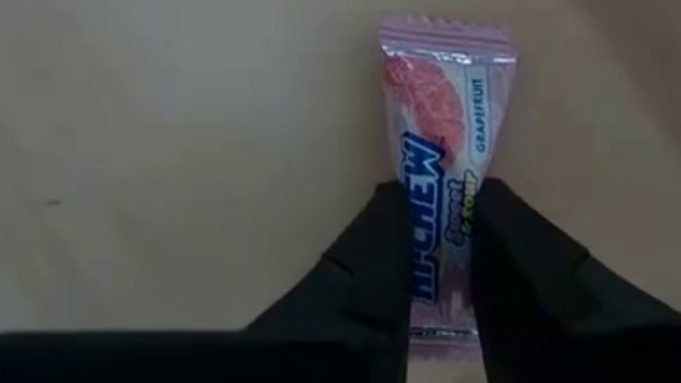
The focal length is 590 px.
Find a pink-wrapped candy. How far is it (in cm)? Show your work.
Position in the image: (450, 60)
Opposite edges: (446, 23), (471, 344)
Size in the image = √((471 − 446)² + (344 − 23)²) = 322 px
Physical size ≈ 5.5 cm
Depth = focal length × physical size / size in the image = 590 × 5.5 / 322 = 10.1 cm
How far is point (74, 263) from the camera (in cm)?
11.8
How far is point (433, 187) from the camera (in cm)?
9.8
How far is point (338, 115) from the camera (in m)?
0.111
